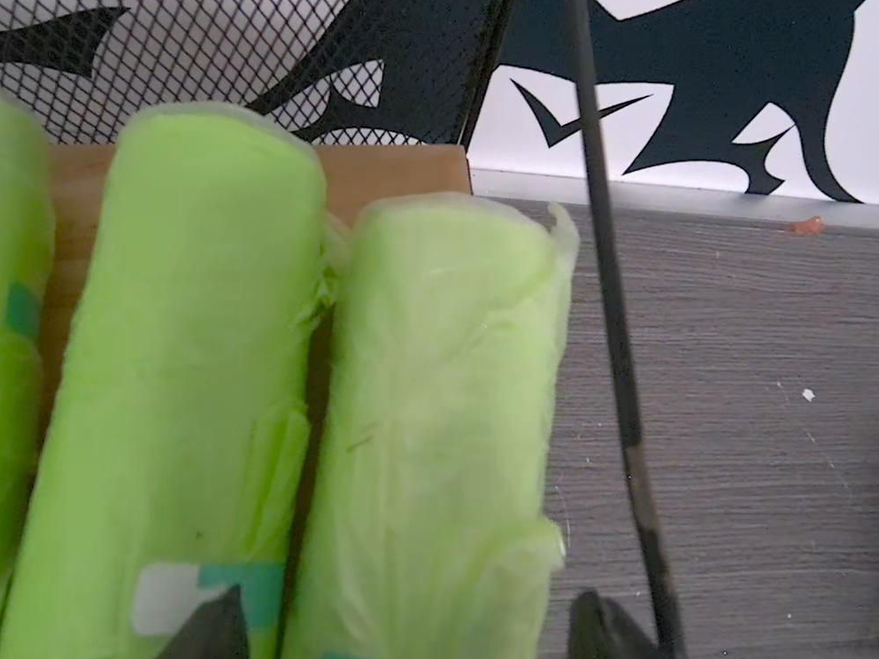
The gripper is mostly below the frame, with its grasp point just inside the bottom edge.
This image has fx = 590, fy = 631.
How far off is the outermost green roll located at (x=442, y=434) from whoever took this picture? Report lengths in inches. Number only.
4
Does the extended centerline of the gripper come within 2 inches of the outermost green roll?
Yes
